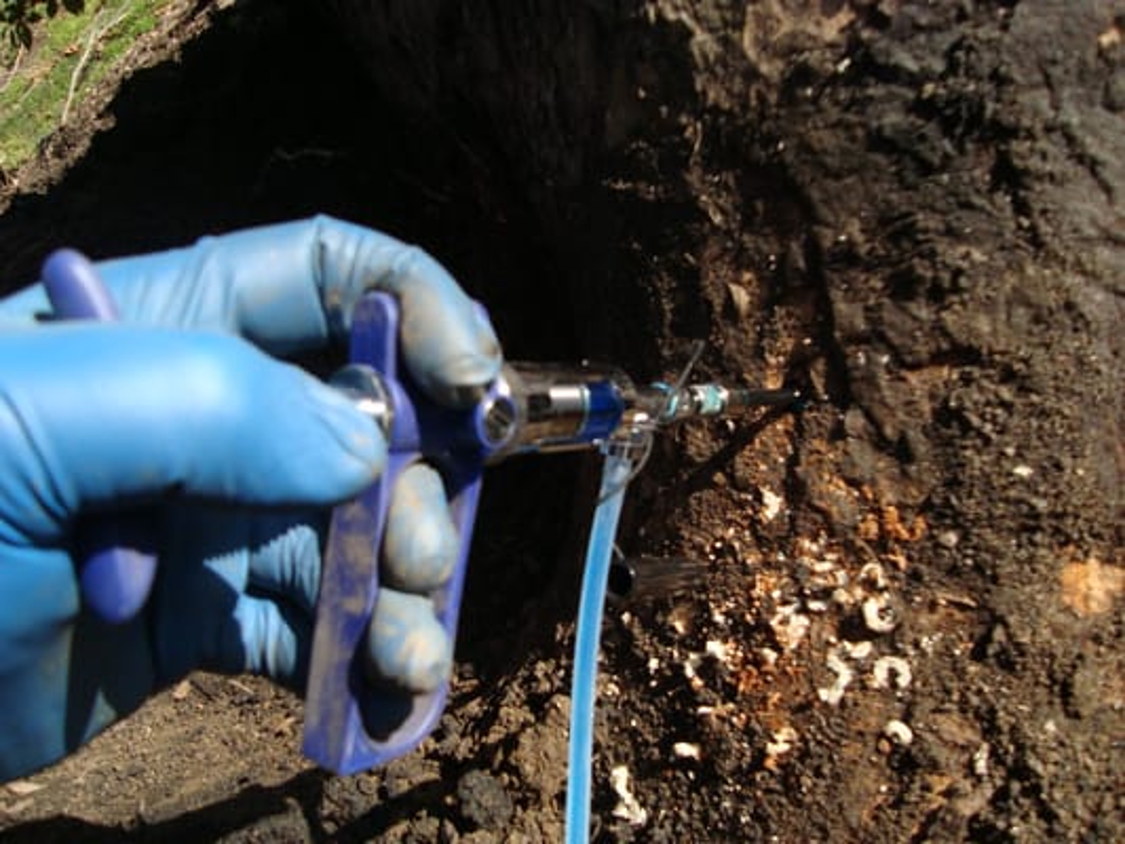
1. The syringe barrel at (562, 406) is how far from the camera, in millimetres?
It's about 260 mm away.
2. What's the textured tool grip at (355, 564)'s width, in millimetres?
I'd put it at 24 mm.
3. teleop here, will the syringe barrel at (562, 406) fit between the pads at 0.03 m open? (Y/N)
Y.
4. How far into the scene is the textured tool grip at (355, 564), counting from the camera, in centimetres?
About 24.3 cm from the camera.
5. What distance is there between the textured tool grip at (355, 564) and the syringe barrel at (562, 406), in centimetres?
approx 4.9 cm
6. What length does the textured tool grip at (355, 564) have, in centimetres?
Around 8.3 cm, longest side.
